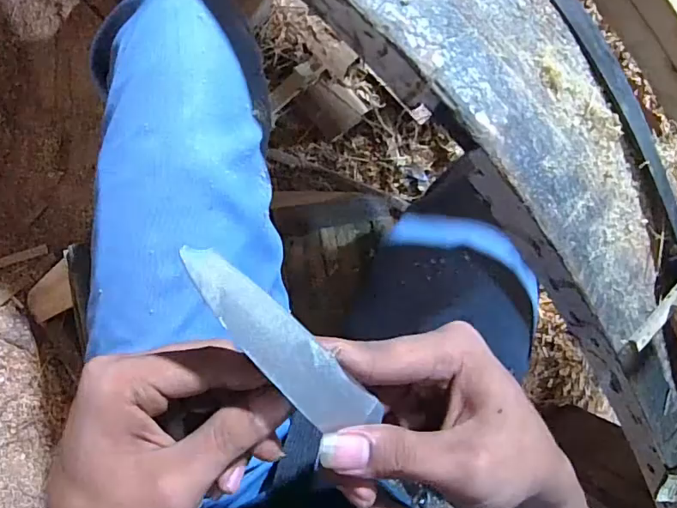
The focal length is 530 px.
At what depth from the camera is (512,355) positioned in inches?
19.32

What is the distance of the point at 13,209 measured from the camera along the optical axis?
0.775m

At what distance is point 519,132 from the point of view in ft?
1.033

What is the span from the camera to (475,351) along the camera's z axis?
221 mm

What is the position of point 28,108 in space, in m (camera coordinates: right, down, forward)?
(-0.535, -0.274, 0.798)

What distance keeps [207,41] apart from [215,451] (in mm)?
266

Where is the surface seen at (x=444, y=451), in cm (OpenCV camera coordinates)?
(4.5, 7.6, 19.7)

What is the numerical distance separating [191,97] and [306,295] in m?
0.271

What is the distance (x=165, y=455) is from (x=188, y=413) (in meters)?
0.046

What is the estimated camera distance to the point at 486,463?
197 mm

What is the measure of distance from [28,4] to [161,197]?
78.0 centimetres

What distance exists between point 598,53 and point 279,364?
313 mm

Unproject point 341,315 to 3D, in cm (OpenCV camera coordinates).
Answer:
(0.4, 6.3, 55.2)

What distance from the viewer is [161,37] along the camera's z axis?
0.321 metres

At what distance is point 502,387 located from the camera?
21.9 centimetres

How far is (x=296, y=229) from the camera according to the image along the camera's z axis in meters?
0.546

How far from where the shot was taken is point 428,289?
485 mm
